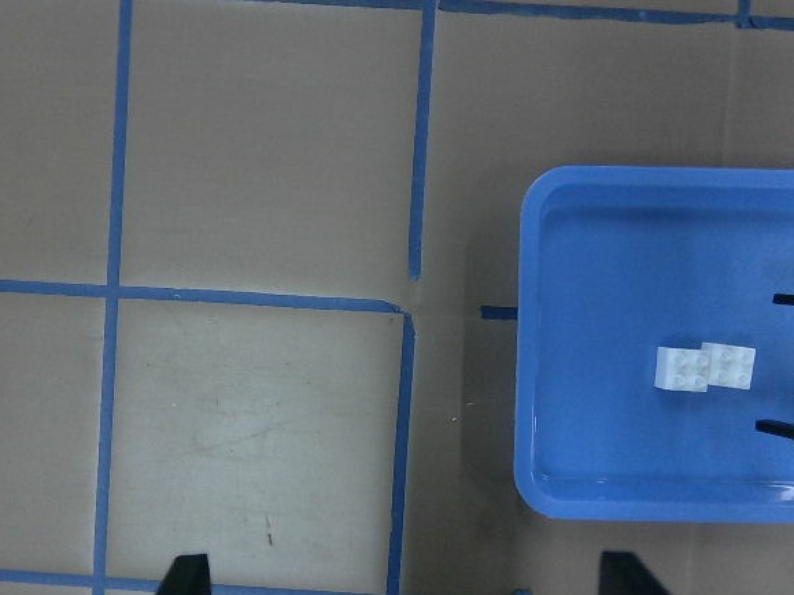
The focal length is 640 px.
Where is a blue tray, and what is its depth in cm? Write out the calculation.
Position in the image: (643, 259)
Opposite edges: (653, 518), (659, 169)
Size in the image = √((659 - 653)² + (518 - 169)²) = 349 px
Physical size ≈ 26.4 cm
Distance = focal length · physical size / size in the image = 640 · 26.4 / 349 = 48.4 cm
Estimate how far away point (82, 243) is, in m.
0.517
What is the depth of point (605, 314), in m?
0.508
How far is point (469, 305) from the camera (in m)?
0.511
